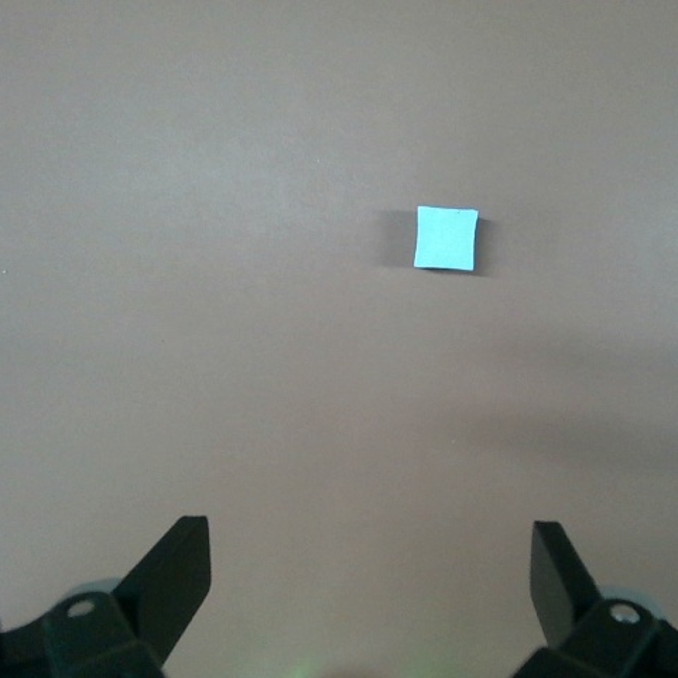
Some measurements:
What's the approach distance from the fingertips to the blue block located at 448,238? 38.7 centimetres
In tool terms, how much left/right and up/down until the tool tip points at the blue block located at 448,238? 5.2 centimetres to the right, 13.4 centimetres up
